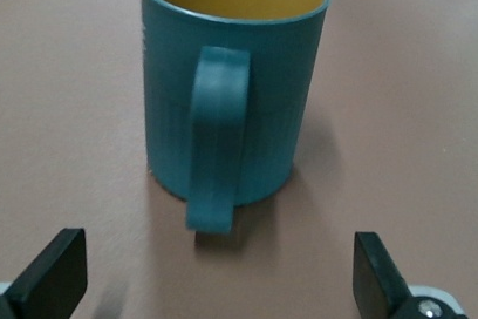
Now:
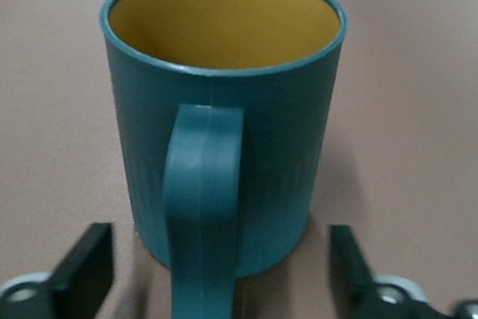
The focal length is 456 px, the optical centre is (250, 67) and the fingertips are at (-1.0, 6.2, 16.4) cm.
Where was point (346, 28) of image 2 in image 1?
[329, 0]
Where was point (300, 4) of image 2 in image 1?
out of view
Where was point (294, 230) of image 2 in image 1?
[281, 171]
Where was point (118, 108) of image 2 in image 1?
[148, 56]
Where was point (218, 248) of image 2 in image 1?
[228, 153]
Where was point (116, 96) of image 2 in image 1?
[147, 46]
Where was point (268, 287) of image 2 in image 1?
[259, 215]
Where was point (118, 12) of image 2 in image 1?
out of view
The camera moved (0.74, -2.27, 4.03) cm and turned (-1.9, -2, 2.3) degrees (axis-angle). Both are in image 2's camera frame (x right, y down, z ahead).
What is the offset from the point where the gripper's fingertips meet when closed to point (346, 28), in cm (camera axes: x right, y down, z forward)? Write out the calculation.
In image 1: (329, 0)
Lens distortion: small
Without the rotation = (329, 0) rotated by (1.9, 2, -2.3) degrees = (343, -20)
Shift in y = -20 - 28 = -48 px
Pixels from centre = -20 - 67 = -87 px
Depth = (focal length * move down - pixels from centre * move ahead) / shift = (456 * (-2.27) - (-87) * 4.03) / (-48) = (-1035.12 - (-350.61)) / (-48) = -684.51 / (-48) = 14.3 cm
Right of the camera = (x - centre x) * depth / focal length = (346 - 250) * 14.3 / 456 = 3.0 cm
Down from the camera = (y - centre y) * depth / focal length = (28 - 67) * 14.3 / 456 = -1.2 cm
Offset = (right, down, depth) - fingertips = (3.0, -1.2, 14.3) - (-1.0, 6.2, 16.4) = (4.0, -7.4, -2.1) cm
Between the fingers? no
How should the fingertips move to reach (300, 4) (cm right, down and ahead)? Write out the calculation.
In image 1: out of view, so can't triangulate
Estimated depth ~ 17.8 cm
Right of the camera = (x - centre x) * depth / focal length = (300 - 250) * 17.8 / 456 = 2.0 cm
Down from the camera = (y - centre y) * depth / focal length = (4 - 67) * 17.8 / 456 = -2.5 cm
Offset = (right, down, depth) - fingertips = (2.0, -2.5, 17.8) - (-1.0, 6.2, 16.4) = (3.0, -8.7, 1.4) cm
Between the fingers? no
